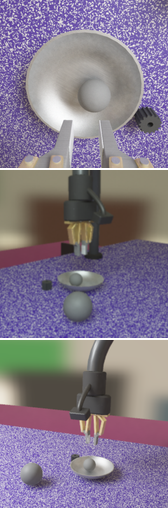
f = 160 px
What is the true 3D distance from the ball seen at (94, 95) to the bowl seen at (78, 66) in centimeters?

5.1

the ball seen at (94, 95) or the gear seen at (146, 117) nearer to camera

ball

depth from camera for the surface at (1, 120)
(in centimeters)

25.3

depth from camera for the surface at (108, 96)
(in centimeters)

19.1

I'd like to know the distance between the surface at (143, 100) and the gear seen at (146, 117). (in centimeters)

2.8

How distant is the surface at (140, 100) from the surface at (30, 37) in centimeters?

16.2

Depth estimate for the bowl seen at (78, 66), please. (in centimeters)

21.3

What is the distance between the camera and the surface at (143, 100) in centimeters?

23.3

